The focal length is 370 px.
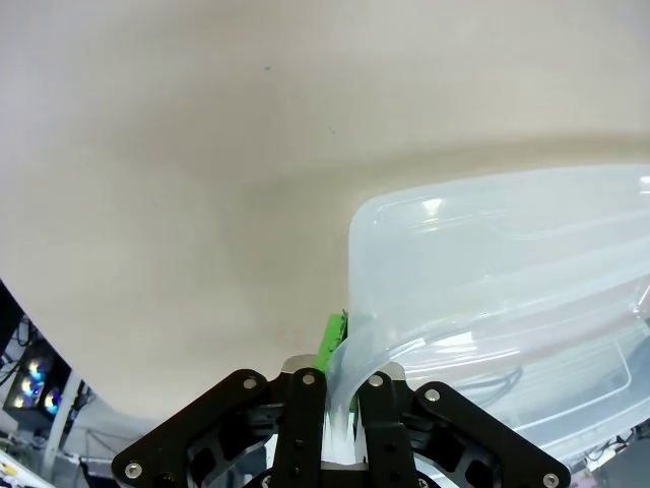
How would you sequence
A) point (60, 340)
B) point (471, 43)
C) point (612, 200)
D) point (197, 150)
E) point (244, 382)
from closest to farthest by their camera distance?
1. point (244, 382)
2. point (471, 43)
3. point (197, 150)
4. point (612, 200)
5. point (60, 340)

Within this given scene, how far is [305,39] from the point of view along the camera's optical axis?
136 mm

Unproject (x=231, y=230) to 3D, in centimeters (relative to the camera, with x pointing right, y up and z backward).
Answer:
(-5.0, 1.0, -19.1)

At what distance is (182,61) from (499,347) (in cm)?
29.1

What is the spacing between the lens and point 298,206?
18.5cm

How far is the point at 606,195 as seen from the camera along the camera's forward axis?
19.1 cm

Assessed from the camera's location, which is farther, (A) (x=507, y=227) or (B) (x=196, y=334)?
(B) (x=196, y=334)

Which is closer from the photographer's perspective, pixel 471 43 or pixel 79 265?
pixel 471 43

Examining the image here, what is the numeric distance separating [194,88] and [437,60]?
108mm

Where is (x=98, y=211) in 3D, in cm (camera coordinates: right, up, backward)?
(-12.6, 2.1, -17.7)

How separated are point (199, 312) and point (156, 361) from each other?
2.93 inches

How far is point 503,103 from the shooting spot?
0.511ft

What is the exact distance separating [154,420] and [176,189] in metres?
0.27

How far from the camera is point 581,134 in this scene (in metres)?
0.17

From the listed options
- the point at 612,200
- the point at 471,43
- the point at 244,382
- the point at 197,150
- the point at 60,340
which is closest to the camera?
the point at 244,382

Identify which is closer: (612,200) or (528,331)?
(612,200)

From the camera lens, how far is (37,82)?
0.13 m

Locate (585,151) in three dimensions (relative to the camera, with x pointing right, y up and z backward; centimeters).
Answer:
(15.2, 5.7, -17.2)

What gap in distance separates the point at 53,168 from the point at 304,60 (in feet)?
0.47

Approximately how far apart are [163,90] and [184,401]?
0.26 m

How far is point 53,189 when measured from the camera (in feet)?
0.54

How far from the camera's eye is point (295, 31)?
0.13 metres

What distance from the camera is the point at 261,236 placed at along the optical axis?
195 millimetres
